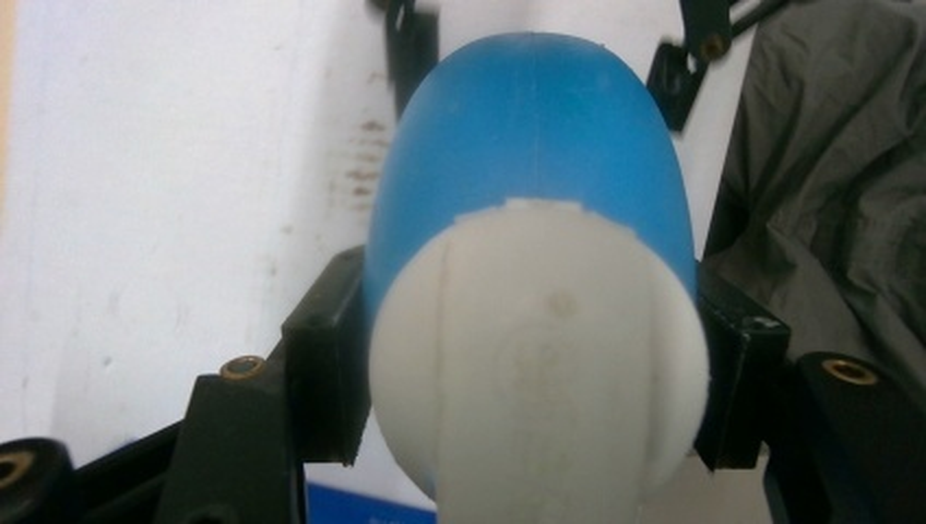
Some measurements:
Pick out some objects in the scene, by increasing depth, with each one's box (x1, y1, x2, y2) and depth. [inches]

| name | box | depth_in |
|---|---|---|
| blue object | [365, 33, 694, 319] | 3.7 |
| dark gray cloth | [703, 0, 926, 384] | 16.7 |

